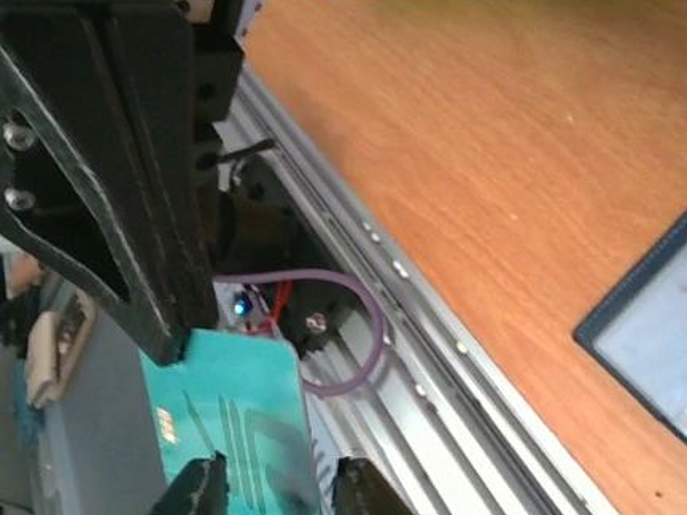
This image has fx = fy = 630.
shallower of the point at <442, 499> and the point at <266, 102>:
the point at <442, 499>
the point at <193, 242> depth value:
12.9 centimetres
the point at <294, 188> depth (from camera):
51.8 centimetres
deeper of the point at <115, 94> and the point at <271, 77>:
the point at <271, 77>
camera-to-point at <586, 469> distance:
31.4 centimetres
